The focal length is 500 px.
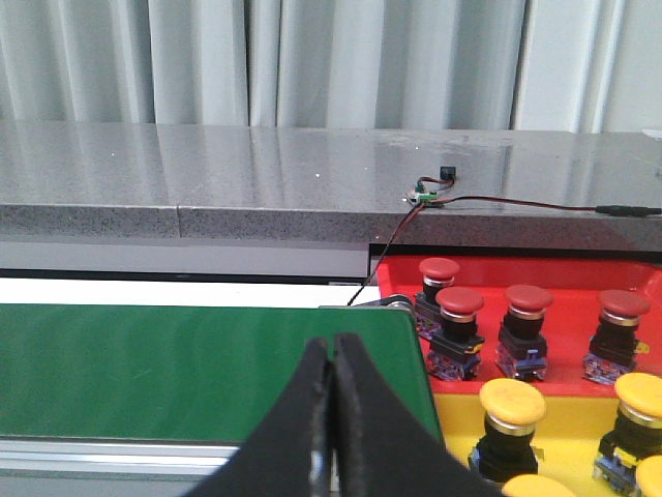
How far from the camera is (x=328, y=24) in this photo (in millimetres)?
1114

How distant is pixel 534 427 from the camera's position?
29.1 cm

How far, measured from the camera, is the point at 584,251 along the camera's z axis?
0.59 m

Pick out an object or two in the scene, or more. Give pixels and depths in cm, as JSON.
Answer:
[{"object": "yellow tray", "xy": [455, 398], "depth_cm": 37.6}, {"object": "red tray", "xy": [398, 278], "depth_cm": 60.7}]

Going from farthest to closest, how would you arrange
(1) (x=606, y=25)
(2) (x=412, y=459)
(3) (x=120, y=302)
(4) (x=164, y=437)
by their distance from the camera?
(1) (x=606, y=25) > (3) (x=120, y=302) > (4) (x=164, y=437) > (2) (x=412, y=459)

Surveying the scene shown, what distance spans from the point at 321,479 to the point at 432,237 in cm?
52.7

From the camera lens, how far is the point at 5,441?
27.9 centimetres

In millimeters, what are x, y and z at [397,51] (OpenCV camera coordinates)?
(141, -414, 1130)

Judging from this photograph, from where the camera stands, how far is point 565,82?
110.8cm

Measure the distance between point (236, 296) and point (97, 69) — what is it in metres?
0.83

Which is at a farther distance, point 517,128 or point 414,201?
point 517,128

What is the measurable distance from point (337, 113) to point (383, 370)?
0.92 m

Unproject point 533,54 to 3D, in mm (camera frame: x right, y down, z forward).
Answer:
(426, -392, 1093)

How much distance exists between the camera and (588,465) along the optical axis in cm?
35.1

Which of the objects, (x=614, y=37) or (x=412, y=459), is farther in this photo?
(x=614, y=37)

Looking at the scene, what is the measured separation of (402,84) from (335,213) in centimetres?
68.6

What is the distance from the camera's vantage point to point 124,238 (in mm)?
606

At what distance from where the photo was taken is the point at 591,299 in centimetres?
58.2
